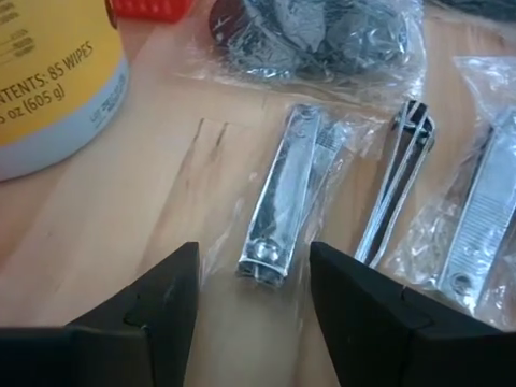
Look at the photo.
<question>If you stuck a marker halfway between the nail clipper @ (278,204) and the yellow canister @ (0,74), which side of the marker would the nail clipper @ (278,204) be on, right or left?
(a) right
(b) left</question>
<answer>a</answer>
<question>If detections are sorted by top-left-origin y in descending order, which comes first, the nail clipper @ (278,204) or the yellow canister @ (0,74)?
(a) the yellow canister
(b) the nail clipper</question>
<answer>b</answer>
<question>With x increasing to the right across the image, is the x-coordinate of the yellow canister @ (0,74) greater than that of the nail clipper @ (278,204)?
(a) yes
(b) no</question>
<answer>b</answer>
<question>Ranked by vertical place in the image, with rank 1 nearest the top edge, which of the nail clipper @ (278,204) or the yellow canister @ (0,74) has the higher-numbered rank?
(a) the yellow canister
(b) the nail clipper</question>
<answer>b</answer>
